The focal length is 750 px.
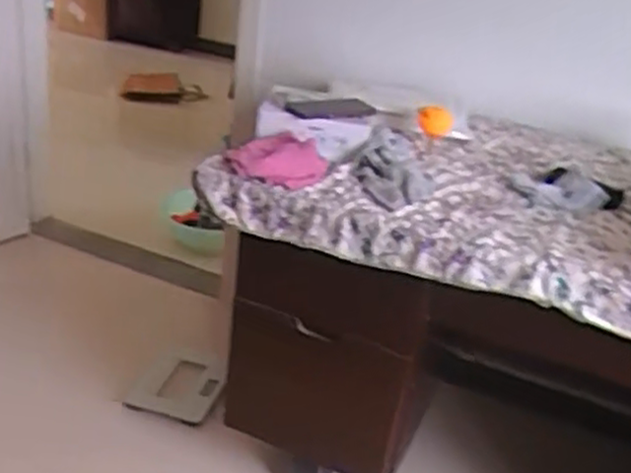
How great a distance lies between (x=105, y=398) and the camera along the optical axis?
181.3 cm

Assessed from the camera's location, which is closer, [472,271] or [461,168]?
[472,271]

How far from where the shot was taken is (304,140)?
4.522 feet

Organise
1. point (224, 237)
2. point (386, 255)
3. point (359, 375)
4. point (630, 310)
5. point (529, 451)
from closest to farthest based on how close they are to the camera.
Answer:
point (630, 310)
point (386, 255)
point (359, 375)
point (529, 451)
point (224, 237)

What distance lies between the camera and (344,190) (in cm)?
128.3

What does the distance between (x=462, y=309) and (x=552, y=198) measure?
0.887 ft

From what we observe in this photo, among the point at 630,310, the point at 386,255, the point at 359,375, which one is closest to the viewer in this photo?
the point at 630,310

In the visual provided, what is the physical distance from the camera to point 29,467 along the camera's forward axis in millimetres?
1630

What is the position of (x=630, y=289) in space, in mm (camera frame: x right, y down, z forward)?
(455, 76, 1089)

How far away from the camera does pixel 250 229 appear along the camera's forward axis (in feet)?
4.272

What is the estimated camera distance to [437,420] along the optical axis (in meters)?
1.871

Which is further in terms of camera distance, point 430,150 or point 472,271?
point 430,150

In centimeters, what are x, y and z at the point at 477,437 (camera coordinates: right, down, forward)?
(39.1, 48.4, 181.2)

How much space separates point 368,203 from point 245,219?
21.4 centimetres

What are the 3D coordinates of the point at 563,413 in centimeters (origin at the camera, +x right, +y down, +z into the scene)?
(59.6, 42.6, 180.8)

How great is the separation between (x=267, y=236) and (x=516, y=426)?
900 millimetres

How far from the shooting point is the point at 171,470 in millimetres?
1683

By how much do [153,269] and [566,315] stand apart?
1582 mm

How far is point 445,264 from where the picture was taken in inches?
46.18

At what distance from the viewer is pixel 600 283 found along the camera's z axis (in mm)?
1095

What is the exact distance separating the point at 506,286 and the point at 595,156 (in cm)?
59.7

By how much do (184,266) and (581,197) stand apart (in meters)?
1.449

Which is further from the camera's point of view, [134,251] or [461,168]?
[134,251]
